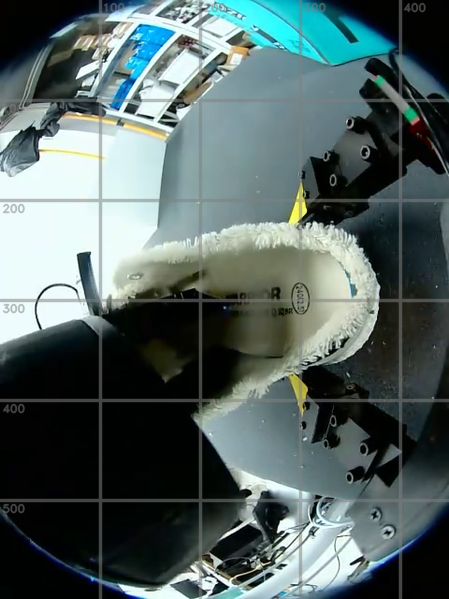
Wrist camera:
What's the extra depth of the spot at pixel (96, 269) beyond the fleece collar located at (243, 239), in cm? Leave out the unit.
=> 37.5
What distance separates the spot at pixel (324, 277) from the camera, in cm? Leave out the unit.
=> 9.1
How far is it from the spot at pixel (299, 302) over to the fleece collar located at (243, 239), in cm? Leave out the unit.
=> 4.8
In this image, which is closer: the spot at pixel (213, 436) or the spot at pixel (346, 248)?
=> spot at pixel (346, 248)
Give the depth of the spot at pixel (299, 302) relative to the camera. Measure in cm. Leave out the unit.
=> 10.6
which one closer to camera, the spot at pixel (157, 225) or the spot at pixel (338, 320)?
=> spot at pixel (338, 320)
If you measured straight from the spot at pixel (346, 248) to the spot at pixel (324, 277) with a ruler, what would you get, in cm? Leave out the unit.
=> 2.6
